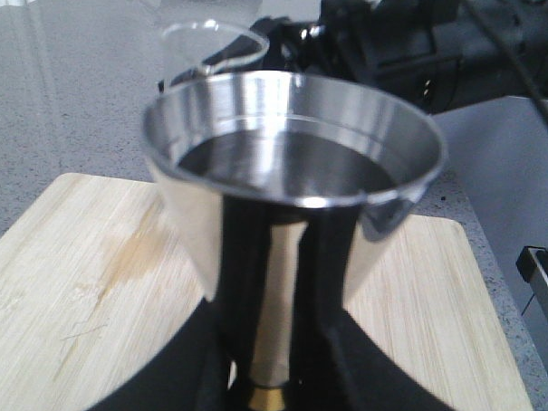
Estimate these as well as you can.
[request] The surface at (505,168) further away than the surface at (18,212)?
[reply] Yes
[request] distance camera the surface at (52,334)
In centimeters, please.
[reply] Roughly 21.0 cm
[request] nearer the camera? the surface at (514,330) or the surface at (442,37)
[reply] The surface at (442,37)
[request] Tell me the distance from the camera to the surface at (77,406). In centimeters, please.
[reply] Roughly 18.5 cm
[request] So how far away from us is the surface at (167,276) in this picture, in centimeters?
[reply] Roughly 24.3 cm
